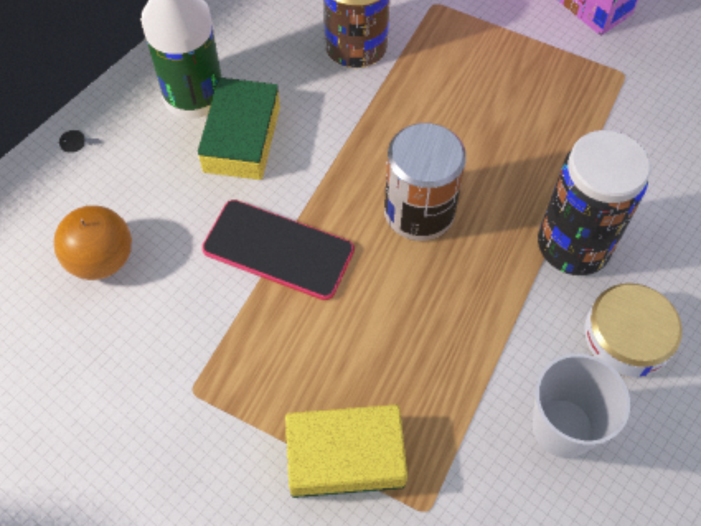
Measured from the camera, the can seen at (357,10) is 0.946 metres away.
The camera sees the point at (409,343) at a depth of 0.875 metres.
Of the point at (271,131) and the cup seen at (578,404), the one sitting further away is the point at (271,131).
